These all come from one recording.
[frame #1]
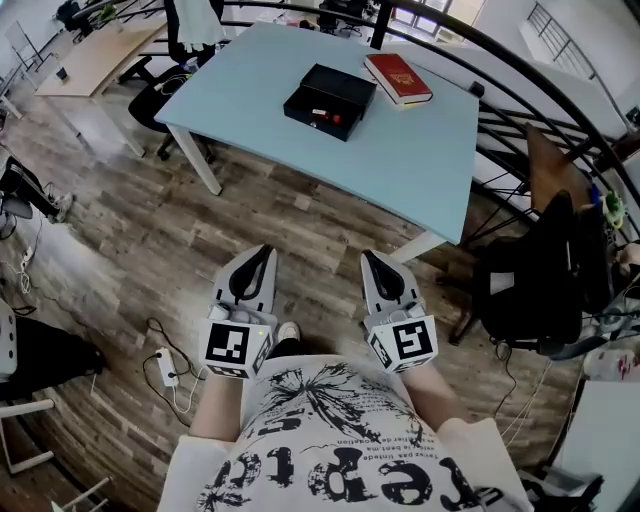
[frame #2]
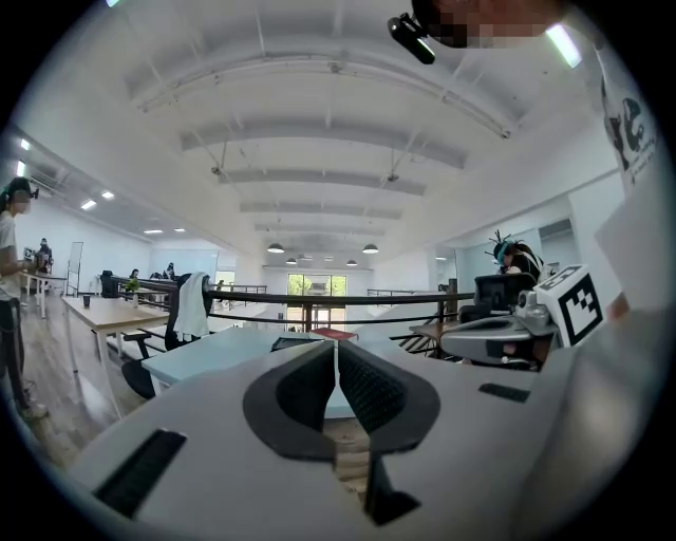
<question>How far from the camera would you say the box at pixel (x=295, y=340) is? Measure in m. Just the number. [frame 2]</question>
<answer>0.78</answer>
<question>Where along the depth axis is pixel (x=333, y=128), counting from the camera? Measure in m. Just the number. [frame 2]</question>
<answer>2.20</answer>
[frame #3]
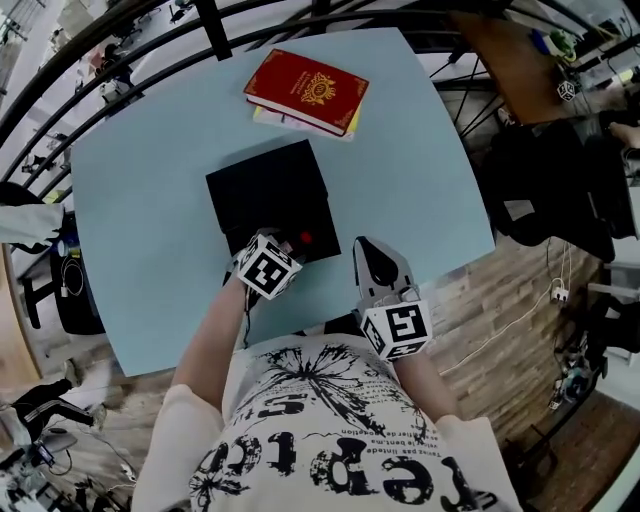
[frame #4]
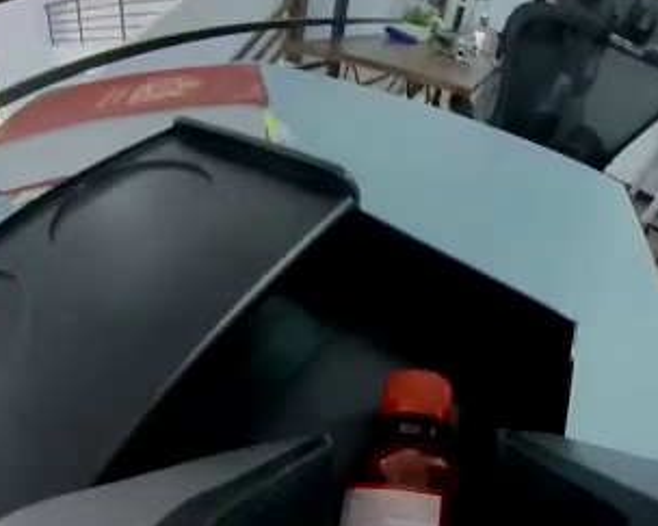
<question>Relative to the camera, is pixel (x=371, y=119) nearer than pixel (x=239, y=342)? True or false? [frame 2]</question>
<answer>false</answer>
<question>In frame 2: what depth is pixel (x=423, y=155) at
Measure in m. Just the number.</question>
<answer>2.45</answer>
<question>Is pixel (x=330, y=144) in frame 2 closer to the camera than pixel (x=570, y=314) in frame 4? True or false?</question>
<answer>false</answer>
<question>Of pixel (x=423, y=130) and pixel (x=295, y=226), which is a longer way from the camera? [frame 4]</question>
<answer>pixel (x=423, y=130)</answer>
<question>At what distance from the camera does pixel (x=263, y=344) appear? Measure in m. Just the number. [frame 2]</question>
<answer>0.83</answer>
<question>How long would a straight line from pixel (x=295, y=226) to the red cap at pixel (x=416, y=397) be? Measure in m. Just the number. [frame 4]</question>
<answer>0.09</answer>
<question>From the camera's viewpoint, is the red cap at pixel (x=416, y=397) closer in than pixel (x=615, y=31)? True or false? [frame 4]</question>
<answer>true</answer>
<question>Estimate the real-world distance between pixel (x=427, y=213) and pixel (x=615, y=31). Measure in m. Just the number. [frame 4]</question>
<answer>0.72</answer>
